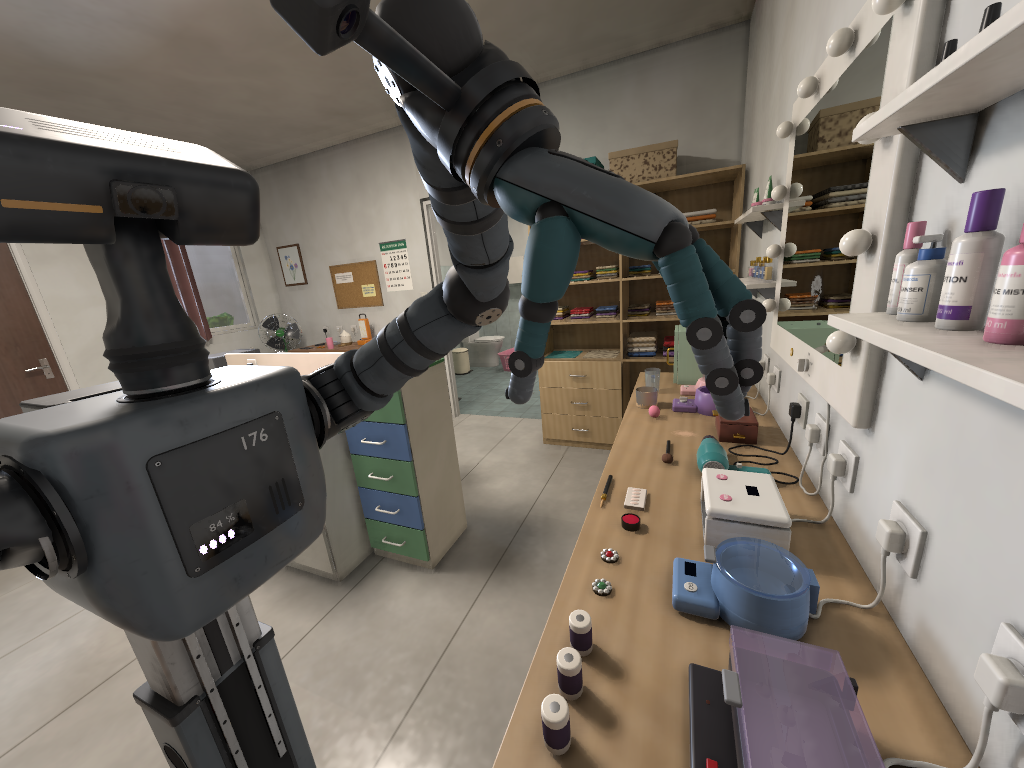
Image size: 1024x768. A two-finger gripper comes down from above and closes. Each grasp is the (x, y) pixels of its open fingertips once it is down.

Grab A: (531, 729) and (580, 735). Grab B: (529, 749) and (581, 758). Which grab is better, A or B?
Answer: A

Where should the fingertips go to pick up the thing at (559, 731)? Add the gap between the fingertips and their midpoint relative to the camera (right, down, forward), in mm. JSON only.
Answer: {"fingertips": [[534, 724], [576, 723]], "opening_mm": 56, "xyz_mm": [57, 444, 499]}

